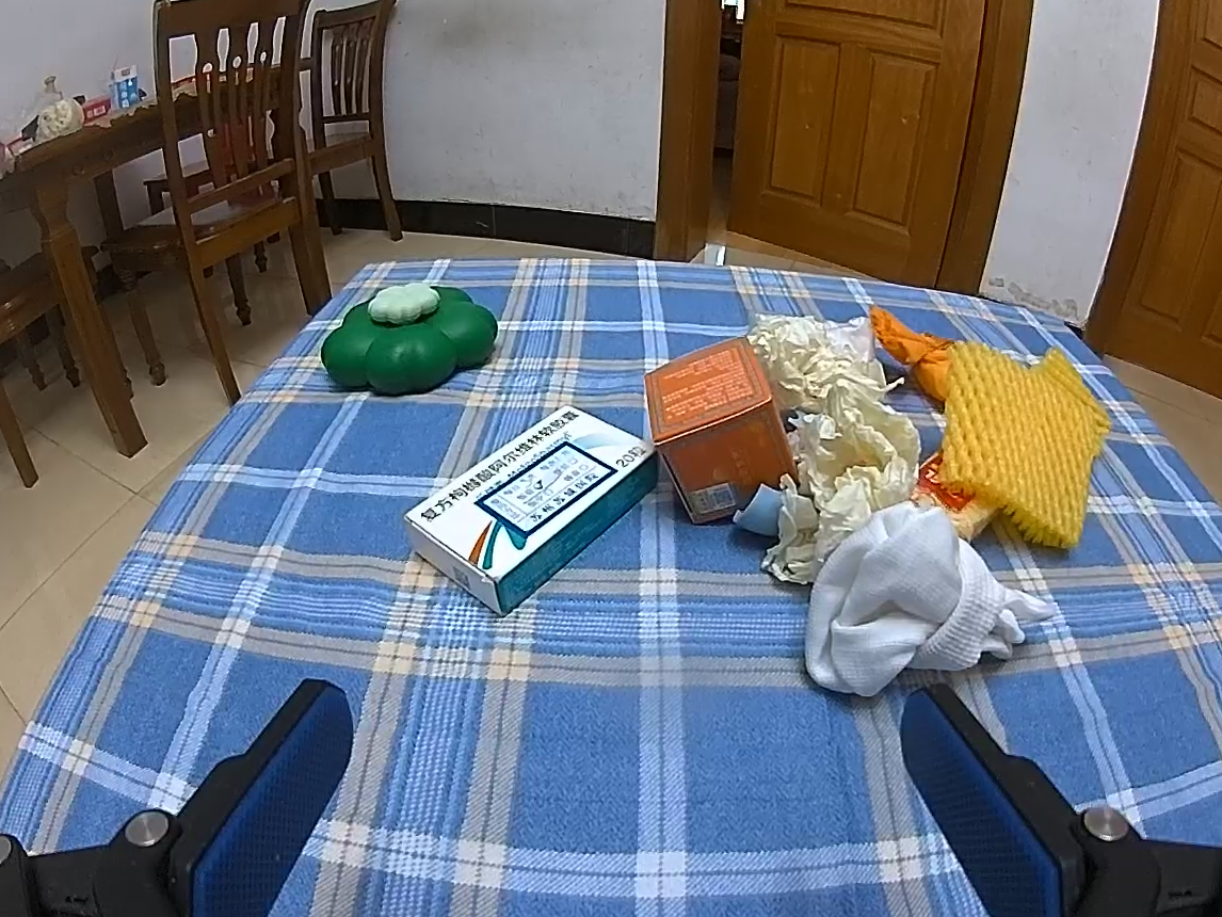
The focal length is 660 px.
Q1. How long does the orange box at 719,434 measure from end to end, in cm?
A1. About 6.1 cm

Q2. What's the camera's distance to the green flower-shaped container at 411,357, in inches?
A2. About 12.0 in

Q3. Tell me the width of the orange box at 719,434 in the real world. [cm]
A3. About 4.3 cm

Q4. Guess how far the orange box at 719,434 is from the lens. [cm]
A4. About 22.2 cm

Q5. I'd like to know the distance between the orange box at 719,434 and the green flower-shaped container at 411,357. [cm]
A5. About 16.8 cm

